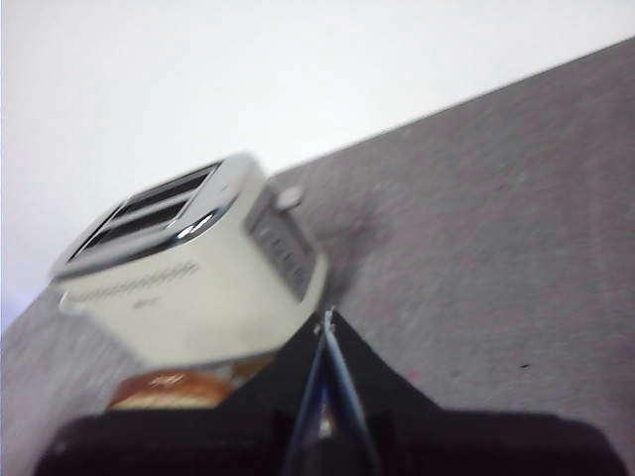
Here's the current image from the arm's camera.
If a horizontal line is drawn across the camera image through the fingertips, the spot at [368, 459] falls below it.
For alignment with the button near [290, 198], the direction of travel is left.
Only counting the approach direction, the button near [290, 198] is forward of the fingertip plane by 318 mm.
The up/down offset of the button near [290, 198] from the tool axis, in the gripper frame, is 52 mm down.
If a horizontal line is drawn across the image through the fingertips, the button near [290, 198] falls above it.
